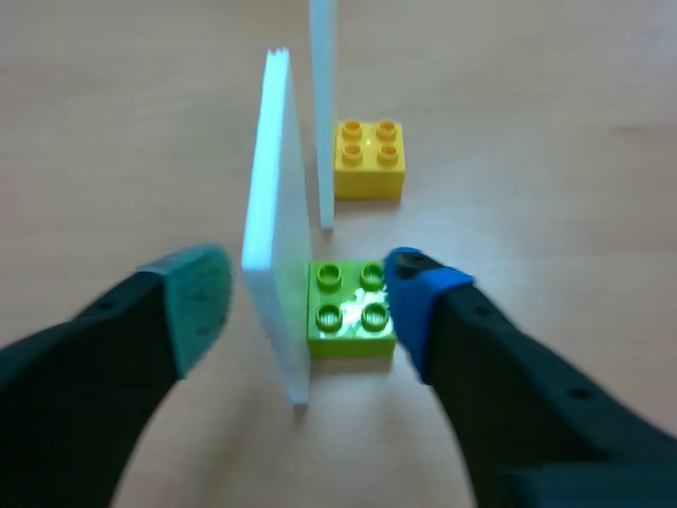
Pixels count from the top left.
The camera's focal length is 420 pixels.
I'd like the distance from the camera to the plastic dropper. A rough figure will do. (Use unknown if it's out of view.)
unknown
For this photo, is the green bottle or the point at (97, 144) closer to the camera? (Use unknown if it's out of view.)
unknown
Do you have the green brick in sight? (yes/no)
yes
